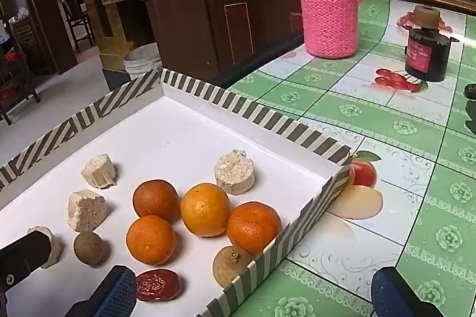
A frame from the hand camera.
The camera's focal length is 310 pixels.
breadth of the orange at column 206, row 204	0.03 m
